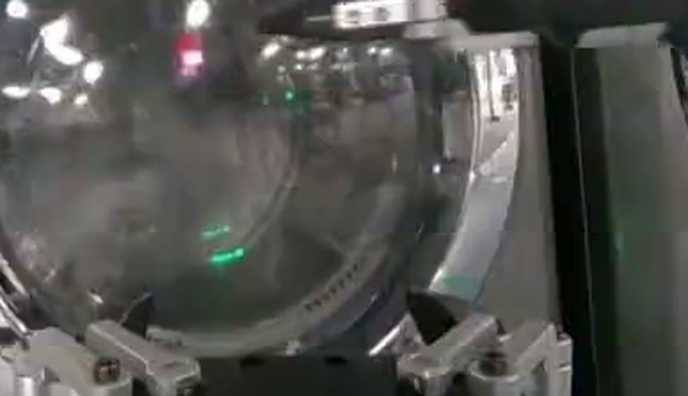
(1) Does the surface at 589,256 fall at a range of less than 0.8 metres from the camera? Return a boolean.
Solution: True
(2) The surface at 616,221 closer than 1 metre to the lens? Return a boolean.
Solution: True
(3) Check whether the distance from the camera to the surface at 642,198 exceeds 0.24 metres. Return a boolean.
Solution: True
(4) Which is nearest the camera out of the surface at 143,15 and the surface at 639,256?
Solution: The surface at 143,15.
